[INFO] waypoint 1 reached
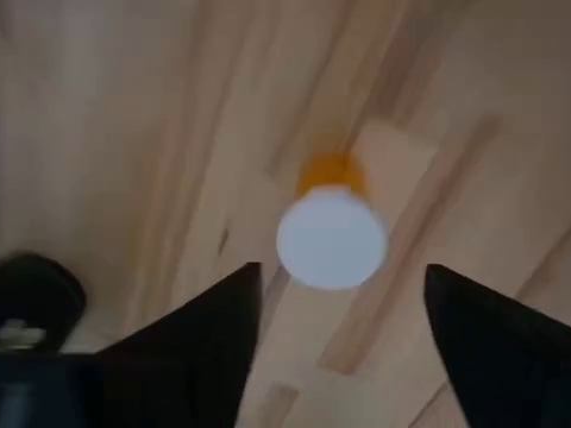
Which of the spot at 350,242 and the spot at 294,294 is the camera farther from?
The spot at 294,294.
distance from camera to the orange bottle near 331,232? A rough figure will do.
15 centimeters.
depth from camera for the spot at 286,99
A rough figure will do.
20 centimeters.
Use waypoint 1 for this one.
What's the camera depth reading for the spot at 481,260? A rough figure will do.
22 centimeters.
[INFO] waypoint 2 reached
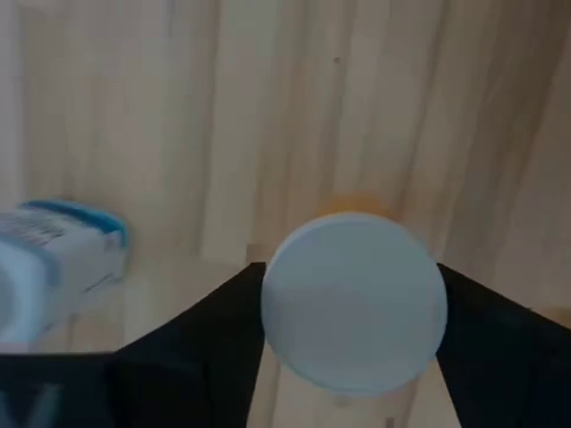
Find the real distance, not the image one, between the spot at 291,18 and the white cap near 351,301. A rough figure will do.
13 centimeters.
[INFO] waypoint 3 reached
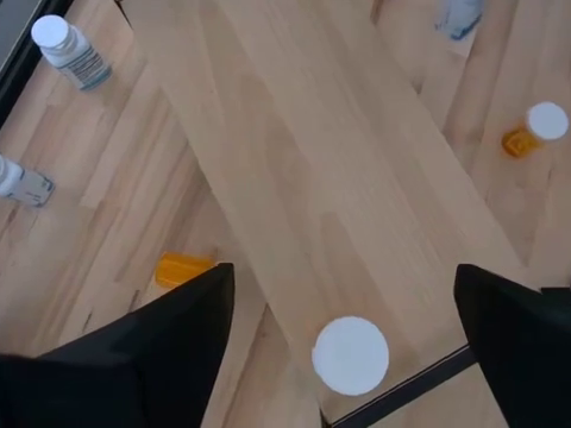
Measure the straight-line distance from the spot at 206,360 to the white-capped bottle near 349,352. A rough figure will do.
16 centimeters.
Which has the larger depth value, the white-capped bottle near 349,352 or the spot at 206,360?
The white-capped bottle near 349,352.
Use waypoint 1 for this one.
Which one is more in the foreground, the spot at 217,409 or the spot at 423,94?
The spot at 217,409.
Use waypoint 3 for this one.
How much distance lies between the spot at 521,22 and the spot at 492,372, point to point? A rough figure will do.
58 centimeters.
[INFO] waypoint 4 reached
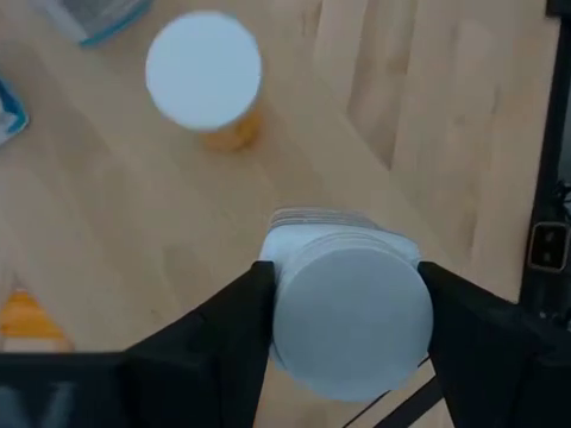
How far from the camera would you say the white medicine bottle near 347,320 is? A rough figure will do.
9 centimeters.
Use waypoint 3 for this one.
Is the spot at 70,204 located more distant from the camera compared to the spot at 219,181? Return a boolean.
True
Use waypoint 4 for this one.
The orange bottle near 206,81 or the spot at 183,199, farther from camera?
The spot at 183,199.
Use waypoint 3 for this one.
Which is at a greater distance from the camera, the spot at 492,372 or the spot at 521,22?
The spot at 521,22.
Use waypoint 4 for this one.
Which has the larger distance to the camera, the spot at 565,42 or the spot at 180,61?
The spot at 565,42.
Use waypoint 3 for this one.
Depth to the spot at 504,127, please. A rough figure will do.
47 centimeters.
